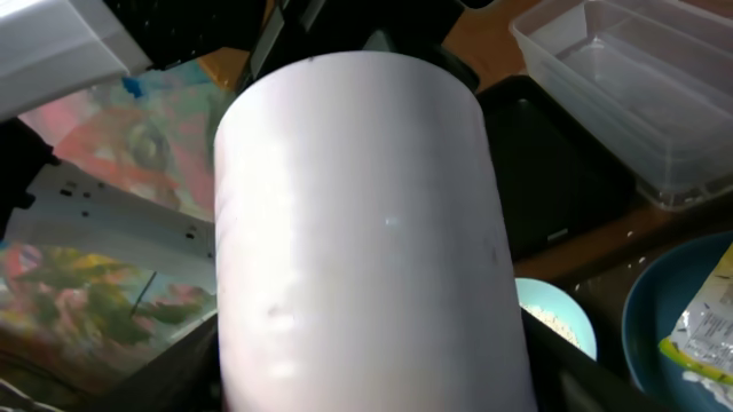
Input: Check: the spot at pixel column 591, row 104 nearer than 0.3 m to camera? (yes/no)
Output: No.
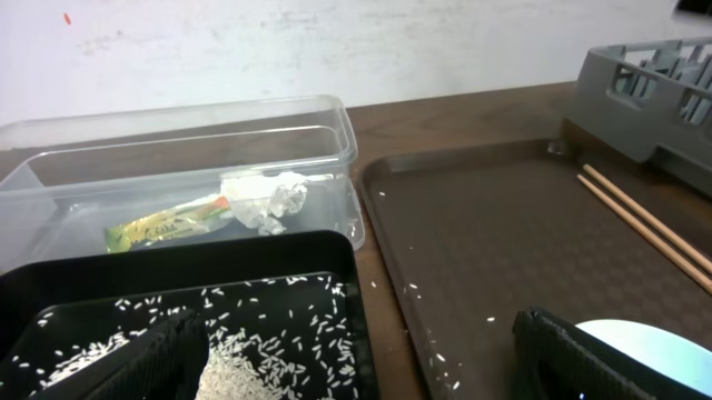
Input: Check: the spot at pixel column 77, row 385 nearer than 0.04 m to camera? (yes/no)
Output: No.
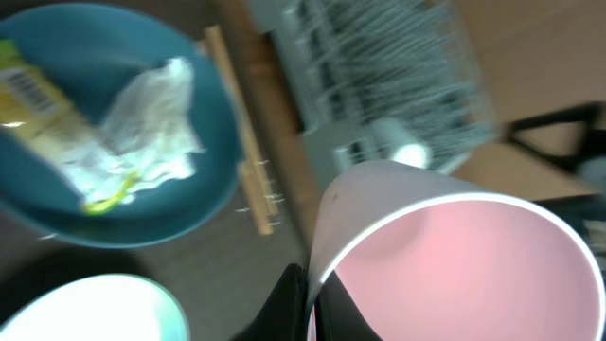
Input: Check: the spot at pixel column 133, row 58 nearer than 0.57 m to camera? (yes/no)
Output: Yes.
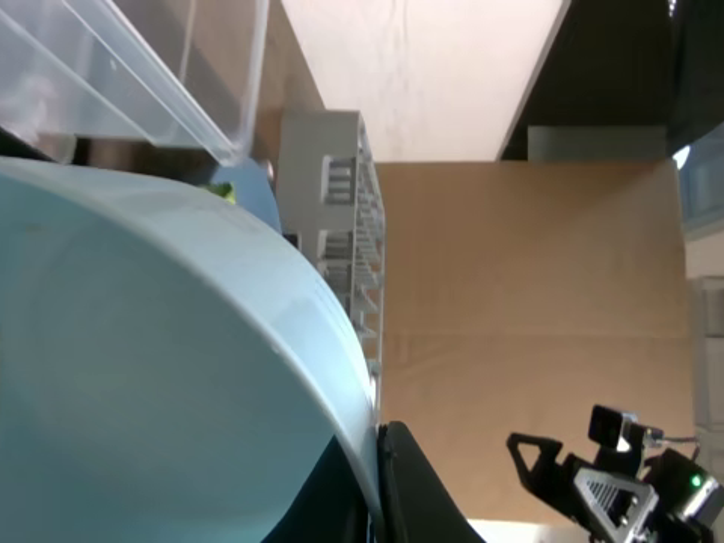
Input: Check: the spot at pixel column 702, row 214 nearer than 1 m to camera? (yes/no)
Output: No.
